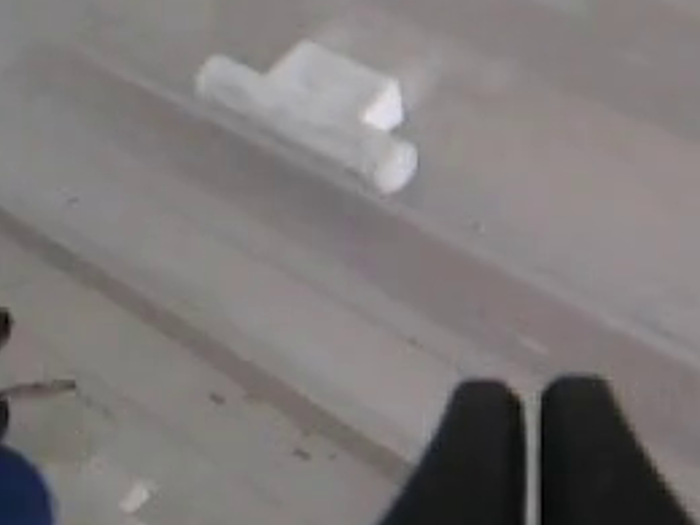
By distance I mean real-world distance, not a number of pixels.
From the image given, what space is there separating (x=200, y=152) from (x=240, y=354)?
0.265 feet

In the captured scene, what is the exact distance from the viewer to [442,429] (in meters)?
0.106

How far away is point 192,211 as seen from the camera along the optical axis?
16.08 inches

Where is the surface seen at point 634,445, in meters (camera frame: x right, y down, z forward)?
(0.021, 0.014, 0.099)

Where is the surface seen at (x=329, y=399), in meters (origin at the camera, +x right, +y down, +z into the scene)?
(-0.005, 0.035, 0.354)

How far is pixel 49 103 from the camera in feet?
1.462

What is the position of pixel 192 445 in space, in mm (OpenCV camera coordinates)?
(-39, 45, 352)

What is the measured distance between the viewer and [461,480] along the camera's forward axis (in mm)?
97

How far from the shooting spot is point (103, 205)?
0.417 m

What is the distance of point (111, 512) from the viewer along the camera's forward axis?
0.342m

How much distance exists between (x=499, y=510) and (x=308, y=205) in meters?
0.309

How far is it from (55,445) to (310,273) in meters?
0.079

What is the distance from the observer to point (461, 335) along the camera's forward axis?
1.176ft

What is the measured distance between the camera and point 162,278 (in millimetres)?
390

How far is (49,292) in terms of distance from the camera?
396 millimetres
